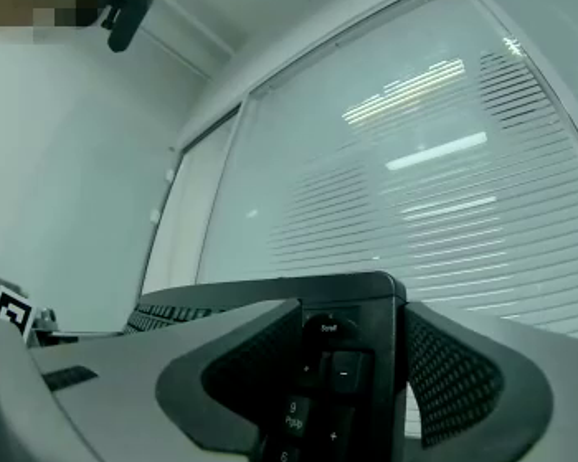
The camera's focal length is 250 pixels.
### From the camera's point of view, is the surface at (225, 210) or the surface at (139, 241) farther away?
the surface at (139, 241)

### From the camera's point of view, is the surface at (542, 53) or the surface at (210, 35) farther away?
the surface at (210, 35)

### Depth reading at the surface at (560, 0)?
approximately 208mm

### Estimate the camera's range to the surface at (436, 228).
approximately 408mm

